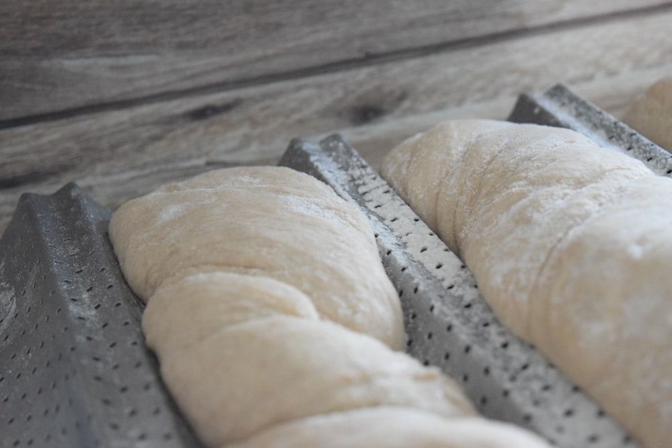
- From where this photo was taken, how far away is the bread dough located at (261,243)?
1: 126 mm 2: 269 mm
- 2
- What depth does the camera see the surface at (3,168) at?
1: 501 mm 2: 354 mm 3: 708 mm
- 2
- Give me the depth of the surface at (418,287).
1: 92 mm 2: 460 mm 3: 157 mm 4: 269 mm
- 4
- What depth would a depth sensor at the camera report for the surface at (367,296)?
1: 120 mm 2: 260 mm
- 2
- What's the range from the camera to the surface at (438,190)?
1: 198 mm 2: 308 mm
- 2
